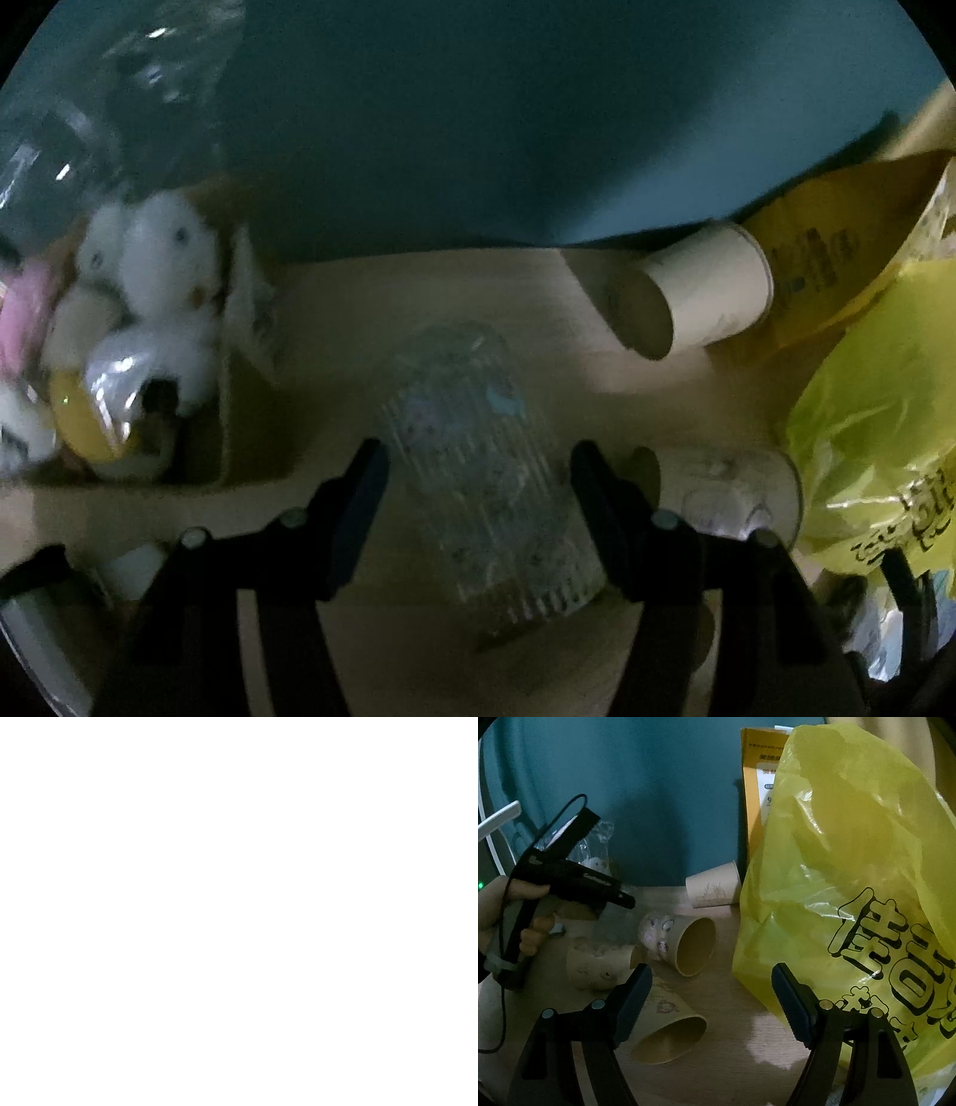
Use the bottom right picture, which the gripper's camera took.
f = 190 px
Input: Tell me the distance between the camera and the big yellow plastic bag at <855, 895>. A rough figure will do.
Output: 11 centimeters
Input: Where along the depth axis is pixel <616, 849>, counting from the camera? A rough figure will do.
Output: 36 centimeters
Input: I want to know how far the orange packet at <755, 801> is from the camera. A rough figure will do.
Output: 19 centimeters
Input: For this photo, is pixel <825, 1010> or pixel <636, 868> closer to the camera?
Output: pixel <825, 1010>
